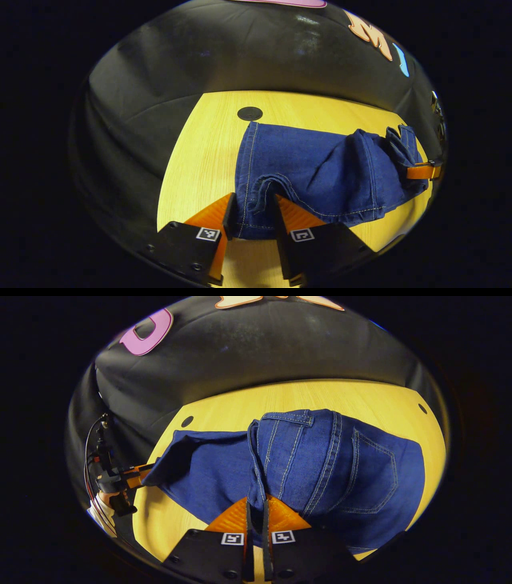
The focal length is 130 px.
How far off is pixel (270, 155) from whoever took this picture? Round it. Tell me briefly.
Answer: That's 18 centimeters.
how about pixel (302, 138), is it farther than 45 centimeters from the camera
(Y/N)
Answer: N.
Tell me the distance from the viewpoint to pixel (279, 89). Round it. Tell me briefly.
Answer: Approximately 35 centimeters.
